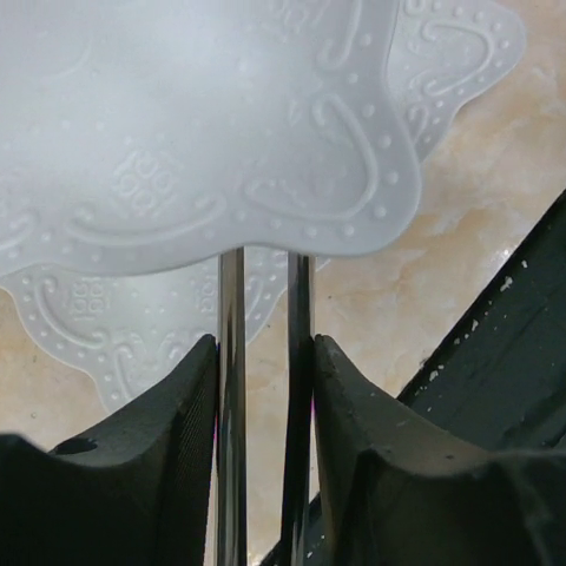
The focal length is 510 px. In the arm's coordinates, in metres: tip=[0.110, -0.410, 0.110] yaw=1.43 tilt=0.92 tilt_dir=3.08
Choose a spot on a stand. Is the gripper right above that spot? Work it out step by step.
Stand: pixel (113, 118)
Going straight down, the gripper lands at: (285, 332)
Offset right in the picture ≈ -0.029 m
Offset up in the picture ≈ 0.052 m
Picture right, in the arm's axes = (cos(yaw), sin(yaw)) = (cos(1.43), sin(1.43)) = (0.140, 0.990)
Picture up, in the arm's axes = (-sin(yaw), cos(yaw)) = (-0.990, 0.140)
Move = offset right × picture right + offset up × picture up = -0.029 × (0.140, 0.990) + 0.052 × (-0.990, 0.140) = (-0.056, -0.021) m
Goal = tip + move = (0.110, -0.410) + (-0.056, -0.021) = (0.054, -0.431) m
Length of the move = √((-0.056)² + (-0.021)²) = 0.060 m
Lined up (within 0.02 m)? 0.060 ≥ 0.02, so no
